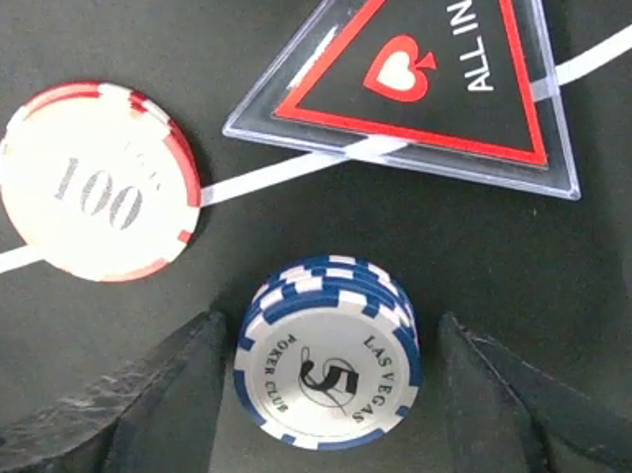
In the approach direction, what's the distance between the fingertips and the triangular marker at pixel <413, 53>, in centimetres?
2.0 centimetres
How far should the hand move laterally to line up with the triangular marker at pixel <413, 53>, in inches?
right: 0.6 inches
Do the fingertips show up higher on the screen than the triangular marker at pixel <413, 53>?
no
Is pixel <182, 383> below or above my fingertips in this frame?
below
